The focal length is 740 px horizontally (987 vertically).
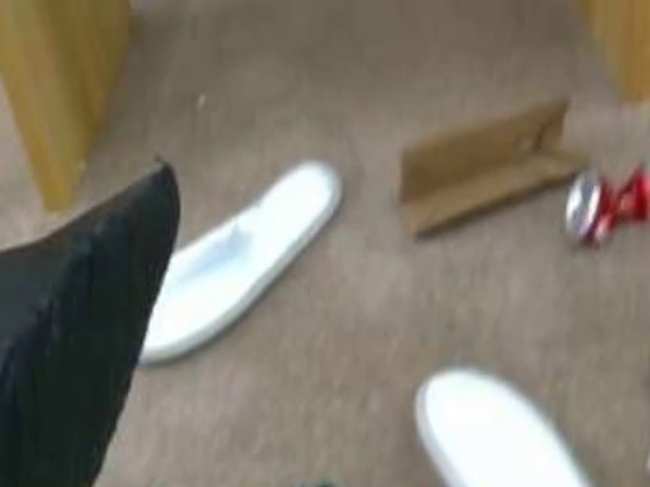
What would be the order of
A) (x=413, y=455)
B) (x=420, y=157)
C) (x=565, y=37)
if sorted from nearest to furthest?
(x=413, y=455), (x=420, y=157), (x=565, y=37)

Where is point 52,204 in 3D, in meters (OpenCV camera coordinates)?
(-0.308, -0.035, 0.883)

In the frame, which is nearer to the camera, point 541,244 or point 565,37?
point 541,244

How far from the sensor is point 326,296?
721 mm

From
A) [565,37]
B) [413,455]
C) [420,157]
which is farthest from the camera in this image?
[565,37]

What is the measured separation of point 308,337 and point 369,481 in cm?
14.2

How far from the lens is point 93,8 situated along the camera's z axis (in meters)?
1.029

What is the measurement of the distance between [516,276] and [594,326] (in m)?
0.085

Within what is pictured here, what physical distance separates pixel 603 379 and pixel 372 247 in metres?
0.256

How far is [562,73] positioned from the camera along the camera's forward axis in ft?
2.933

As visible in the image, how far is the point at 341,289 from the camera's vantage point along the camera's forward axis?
0.724 m

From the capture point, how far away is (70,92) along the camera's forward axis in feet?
3.035

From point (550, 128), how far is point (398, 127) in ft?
0.624

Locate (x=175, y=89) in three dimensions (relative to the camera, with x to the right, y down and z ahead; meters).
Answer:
(-0.199, -0.159, 1.023)

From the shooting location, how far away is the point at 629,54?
2.659ft

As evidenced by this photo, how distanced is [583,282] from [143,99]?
62.1cm

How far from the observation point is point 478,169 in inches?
30.06

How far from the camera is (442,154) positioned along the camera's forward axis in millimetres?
744

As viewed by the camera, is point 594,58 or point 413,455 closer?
point 413,455

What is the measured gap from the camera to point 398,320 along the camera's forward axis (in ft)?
2.256

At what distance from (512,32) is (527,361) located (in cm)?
46.4

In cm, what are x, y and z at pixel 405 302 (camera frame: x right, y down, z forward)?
(7.8, 4.2, 70.0)
